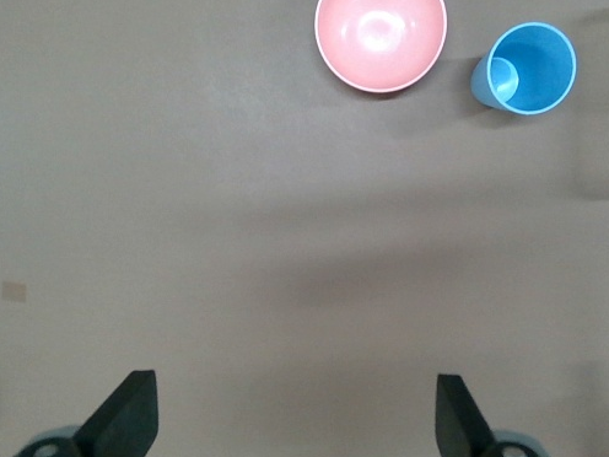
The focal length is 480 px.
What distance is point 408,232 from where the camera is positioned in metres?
0.567

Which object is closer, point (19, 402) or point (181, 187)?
point (181, 187)

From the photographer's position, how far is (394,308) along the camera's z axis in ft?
1.919

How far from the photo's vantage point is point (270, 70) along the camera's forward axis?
0.545 m

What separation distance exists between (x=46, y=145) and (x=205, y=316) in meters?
0.280

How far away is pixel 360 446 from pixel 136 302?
340 mm

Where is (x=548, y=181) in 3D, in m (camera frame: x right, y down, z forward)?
(0.290, -0.056, 0.545)

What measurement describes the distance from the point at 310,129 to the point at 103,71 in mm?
250

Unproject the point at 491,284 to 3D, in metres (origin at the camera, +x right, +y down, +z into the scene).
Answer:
(0.229, 0.068, 0.571)

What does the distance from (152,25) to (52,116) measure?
0.162m

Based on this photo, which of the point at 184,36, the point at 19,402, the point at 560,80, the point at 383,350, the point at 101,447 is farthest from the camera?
the point at 19,402

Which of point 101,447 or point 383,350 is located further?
point 383,350

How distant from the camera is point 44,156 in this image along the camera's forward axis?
58.1cm

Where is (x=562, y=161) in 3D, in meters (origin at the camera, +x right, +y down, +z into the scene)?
(0.306, -0.079, 0.540)

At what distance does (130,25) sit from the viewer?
21.53 inches

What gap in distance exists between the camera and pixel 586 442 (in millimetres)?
599

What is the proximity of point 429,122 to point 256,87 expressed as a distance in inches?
8.08

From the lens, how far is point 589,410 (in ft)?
1.941

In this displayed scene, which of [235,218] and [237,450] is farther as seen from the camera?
[237,450]

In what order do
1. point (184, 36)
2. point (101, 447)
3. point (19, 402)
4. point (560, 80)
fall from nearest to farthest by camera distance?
point (101, 447) → point (560, 80) → point (184, 36) → point (19, 402)

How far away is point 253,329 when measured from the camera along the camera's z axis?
1.976 ft

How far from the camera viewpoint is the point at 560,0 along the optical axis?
1.664 feet

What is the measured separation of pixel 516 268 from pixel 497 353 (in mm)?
111
